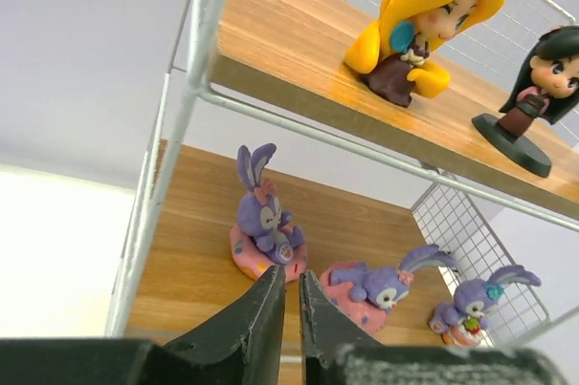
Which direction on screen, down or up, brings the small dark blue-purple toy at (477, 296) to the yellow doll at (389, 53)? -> Up
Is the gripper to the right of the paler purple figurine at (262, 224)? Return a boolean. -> True
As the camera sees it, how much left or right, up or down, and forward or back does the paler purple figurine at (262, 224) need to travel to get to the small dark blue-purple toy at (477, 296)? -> 17 centimetres to the right, 6 centimetres down, 4 centimetres forward
